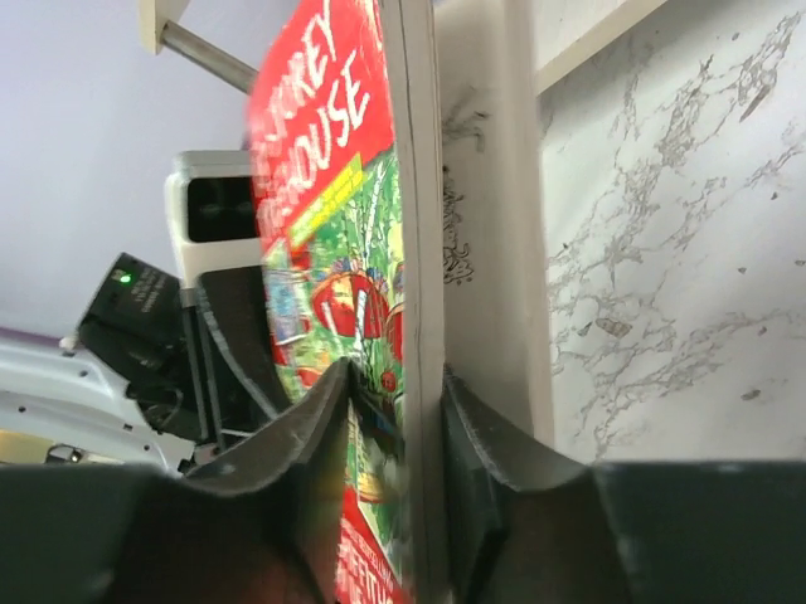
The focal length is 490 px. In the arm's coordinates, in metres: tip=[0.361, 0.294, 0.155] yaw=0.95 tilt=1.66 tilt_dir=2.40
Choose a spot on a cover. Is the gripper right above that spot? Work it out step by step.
Cover: pixel (320, 106)
Spot straight below the gripper: (683, 501)
Error right in the image ≈ 0.043 m (measured parallel to the ground, though from here the point appears left of the landing spot)
Error up in the image ≈ 0.038 m
Image right, in the arm's axes = (cos(yaw), sin(yaw)) = (cos(0.95), sin(0.95)) = (0.582, 0.813)
Image up, in the arm's axes = (-sin(yaw), cos(yaw)) = (-0.813, 0.582)
Move = error right × image right + error up × image up = 0.043 × (0.582, 0.813) + 0.038 × (-0.813, 0.582) = (-0.006, 0.057) m
Goal = tip + move = (0.361, 0.294) + (-0.006, 0.057) = (0.355, 0.351) m
Length of the move = √((-0.006)² + 0.057²) = 0.057 m
Lined up (within 0.02 m)? 0.057 ≥ 0.02, so no
